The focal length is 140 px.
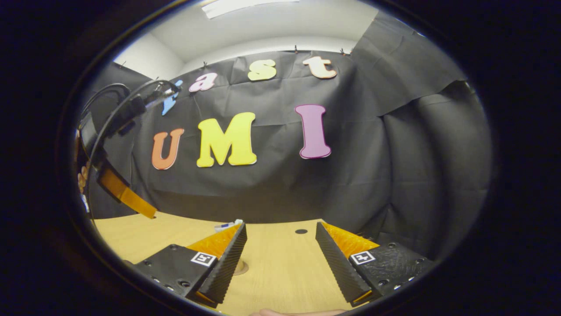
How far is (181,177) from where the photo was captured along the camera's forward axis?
0.68 metres

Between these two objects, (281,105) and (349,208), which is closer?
(349,208)

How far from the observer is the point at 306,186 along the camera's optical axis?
66.0cm

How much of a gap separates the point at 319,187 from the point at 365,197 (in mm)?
253

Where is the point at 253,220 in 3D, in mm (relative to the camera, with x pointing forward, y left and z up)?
(662, 144, -342)

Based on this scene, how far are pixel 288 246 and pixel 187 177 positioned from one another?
2.220ft

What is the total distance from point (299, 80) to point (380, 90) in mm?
510

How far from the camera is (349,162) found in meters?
0.64

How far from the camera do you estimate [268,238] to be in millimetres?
478

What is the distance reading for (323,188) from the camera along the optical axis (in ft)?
2.15

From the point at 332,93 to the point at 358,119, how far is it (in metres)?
0.22

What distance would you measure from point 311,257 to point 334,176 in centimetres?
43.9

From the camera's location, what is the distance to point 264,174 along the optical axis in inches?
26.45

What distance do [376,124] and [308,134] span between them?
0.40 m

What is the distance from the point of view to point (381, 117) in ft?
1.98

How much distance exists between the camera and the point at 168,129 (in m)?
0.77

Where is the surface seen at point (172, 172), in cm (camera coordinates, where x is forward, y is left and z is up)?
(69.4, 70.0, -7.6)

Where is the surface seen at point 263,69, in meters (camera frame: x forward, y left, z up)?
(0.803, 0.135, 0.752)

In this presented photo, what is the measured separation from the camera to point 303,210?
2.164 feet

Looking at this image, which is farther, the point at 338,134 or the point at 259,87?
the point at 259,87
